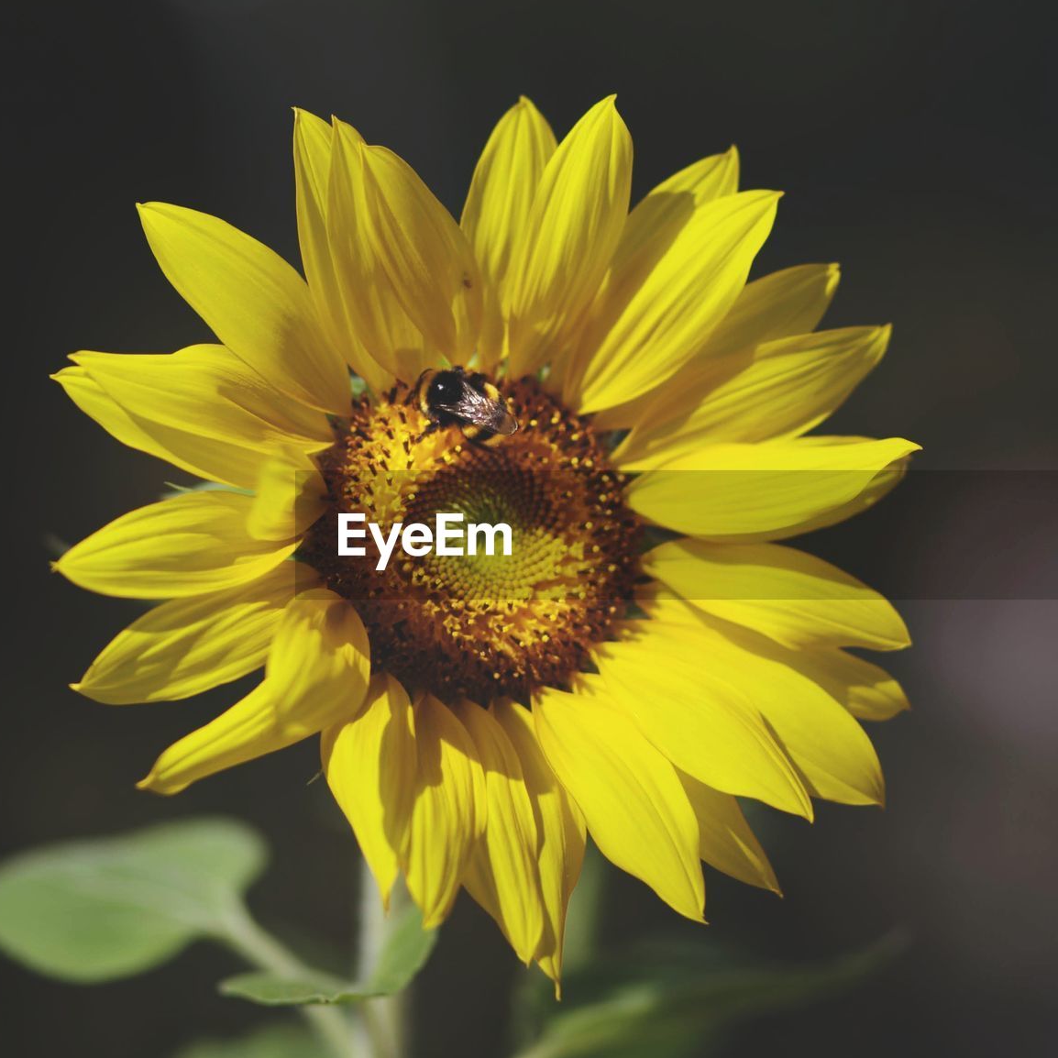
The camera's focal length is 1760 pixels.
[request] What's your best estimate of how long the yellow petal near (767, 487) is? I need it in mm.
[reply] 41 mm
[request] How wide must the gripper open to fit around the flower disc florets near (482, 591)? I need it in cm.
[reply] 4.9 cm
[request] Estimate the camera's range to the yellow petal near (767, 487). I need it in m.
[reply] 0.244 m
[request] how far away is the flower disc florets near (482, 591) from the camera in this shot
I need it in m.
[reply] 0.260 m
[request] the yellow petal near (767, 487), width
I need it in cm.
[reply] 1.3 cm
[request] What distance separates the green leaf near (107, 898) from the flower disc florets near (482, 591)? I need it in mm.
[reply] 98 mm
